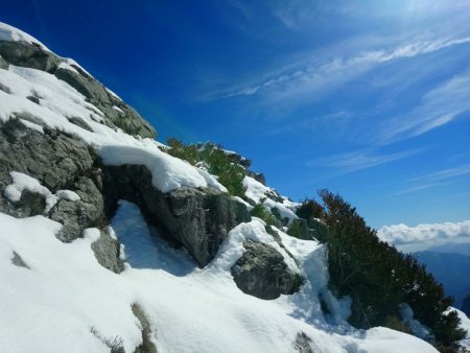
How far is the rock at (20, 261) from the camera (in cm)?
600.0
